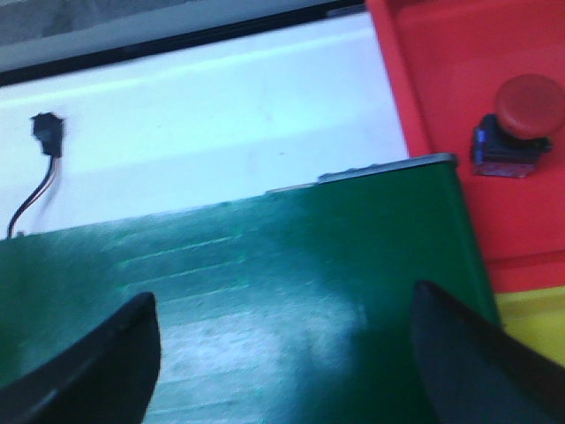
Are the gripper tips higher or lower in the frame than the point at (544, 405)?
higher

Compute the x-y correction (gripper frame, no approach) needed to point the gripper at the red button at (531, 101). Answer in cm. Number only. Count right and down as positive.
+13.0, -4.0

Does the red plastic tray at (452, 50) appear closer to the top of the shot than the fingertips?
yes

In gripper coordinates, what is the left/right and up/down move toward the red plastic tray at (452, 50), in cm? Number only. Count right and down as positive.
+12.9, -6.3

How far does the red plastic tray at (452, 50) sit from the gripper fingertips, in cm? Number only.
28.6

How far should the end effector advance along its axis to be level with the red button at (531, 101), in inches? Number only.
5.2

